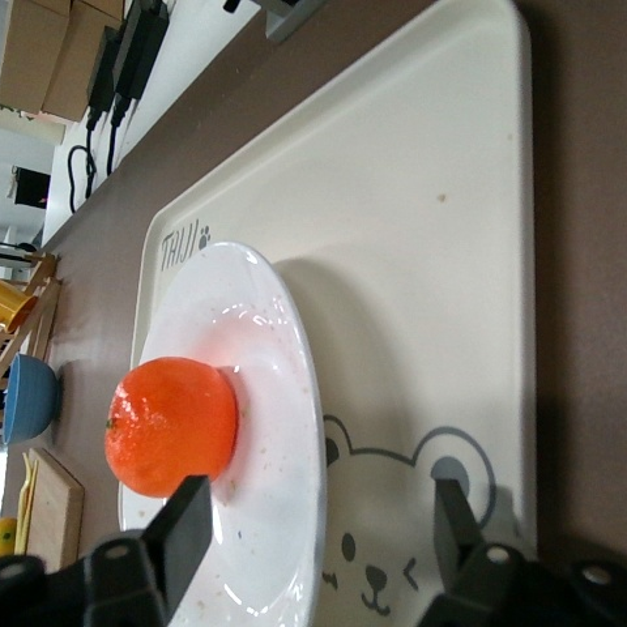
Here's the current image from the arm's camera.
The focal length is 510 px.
[INFO] fingers to the orange at (171,423) forward along the gripper's axis: 8 centimeters
[INFO] end effector centering move for the cream bear-print tray at (434,260): right 4 centimeters, up 8 centimeters
[INFO] the white plate at (278,379) vertical displacement from fingertip boresight, wrist camera: up 2 centimeters
